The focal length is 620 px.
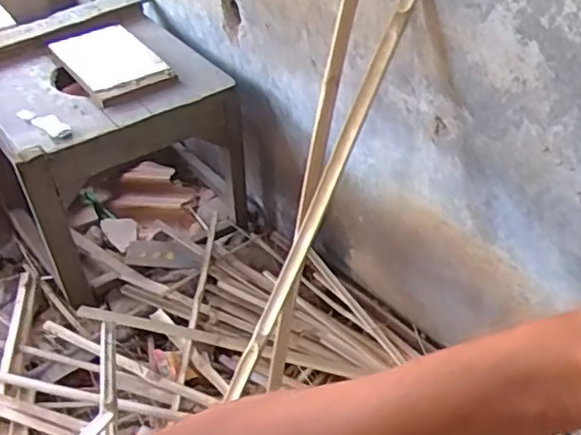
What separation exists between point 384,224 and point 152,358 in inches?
19.29

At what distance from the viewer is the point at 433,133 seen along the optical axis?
89.7 centimetres

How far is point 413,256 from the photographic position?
1119mm

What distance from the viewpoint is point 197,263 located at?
128.5 cm

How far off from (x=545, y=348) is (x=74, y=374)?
103.7 centimetres

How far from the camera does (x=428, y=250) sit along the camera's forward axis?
1067 mm

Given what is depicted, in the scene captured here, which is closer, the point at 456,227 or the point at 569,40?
the point at 569,40

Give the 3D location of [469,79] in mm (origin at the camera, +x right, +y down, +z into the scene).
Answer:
(234, -181, 791)

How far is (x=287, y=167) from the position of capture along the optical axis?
130.5cm

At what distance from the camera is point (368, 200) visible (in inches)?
44.30

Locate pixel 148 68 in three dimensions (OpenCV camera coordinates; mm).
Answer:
(-270, -285, 1193)

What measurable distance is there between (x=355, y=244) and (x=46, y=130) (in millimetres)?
595

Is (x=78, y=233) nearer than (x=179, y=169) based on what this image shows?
Yes

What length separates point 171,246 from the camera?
133.1 centimetres

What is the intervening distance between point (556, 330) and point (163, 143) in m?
0.99

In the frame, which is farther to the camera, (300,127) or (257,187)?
(257,187)

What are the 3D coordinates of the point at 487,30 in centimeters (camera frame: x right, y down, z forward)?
(24.0, -22.8, 73.2)

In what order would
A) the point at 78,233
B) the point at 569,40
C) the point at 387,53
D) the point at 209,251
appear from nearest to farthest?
the point at 569,40
the point at 387,53
the point at 209,251
the point at 78,233

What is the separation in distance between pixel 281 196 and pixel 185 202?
0.26m

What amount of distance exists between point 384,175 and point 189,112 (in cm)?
36.7

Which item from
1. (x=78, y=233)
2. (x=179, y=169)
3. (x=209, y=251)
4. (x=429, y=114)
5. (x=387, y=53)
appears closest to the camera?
(x=387, y=53)

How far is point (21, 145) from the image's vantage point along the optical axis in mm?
1029

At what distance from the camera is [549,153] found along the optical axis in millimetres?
748
